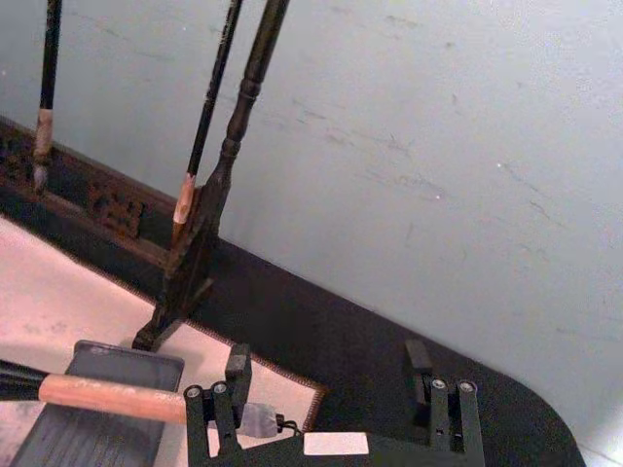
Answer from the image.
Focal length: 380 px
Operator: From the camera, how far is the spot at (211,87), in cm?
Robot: 23.7
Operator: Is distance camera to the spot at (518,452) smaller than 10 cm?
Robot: No
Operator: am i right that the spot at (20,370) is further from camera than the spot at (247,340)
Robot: No
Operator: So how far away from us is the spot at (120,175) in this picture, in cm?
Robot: 29.3
